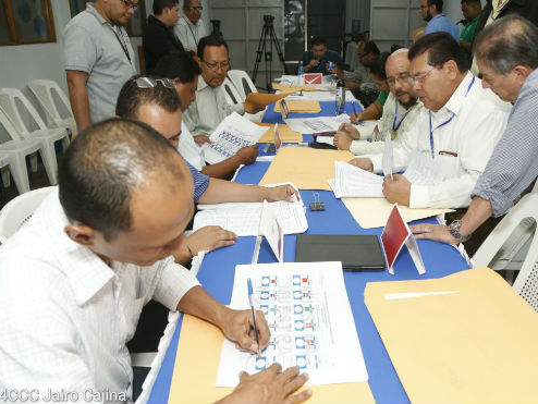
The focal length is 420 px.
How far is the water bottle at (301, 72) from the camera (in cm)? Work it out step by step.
Edge pixels: (301, 60), (301, 84)
Physical span ≈ 28.9 cm
Apparent span = 84 - 60 = 24 px
Depth = focal length * physical span / apparent span = 420 * 28.9 / 24 = 505.8 cm
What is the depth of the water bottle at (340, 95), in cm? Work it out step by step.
Edge pixels: (340, 80), (339, 114)
Physical span ≈ 27.6 cm
Apparent span = sqrt((340 - 339)^2 + (114 - 80)^2) = 34 px
Depth = focal length * physical span / apparent span = 420 * 27.6 / 34 = 340.9 cm
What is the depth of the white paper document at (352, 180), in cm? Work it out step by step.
Edge pixels: (328, 180), (383, 180)
Physical span ≈ 23.4 cm
Apparent span = 383 - 328 = 55 px
Depth = focal length * physical span / apparent span = 420 * 23.4 / 55 = 178.7 cm
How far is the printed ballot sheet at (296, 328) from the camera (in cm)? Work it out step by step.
Edge pixels: (216, 376), (368, 376)
Physical span ≈ 34.5 cm
Apparent span = 368 - 216 = 152 px
Depth = focal length * physical span / apparent span = 420 * 34.5 / 152 = 95.3 cm
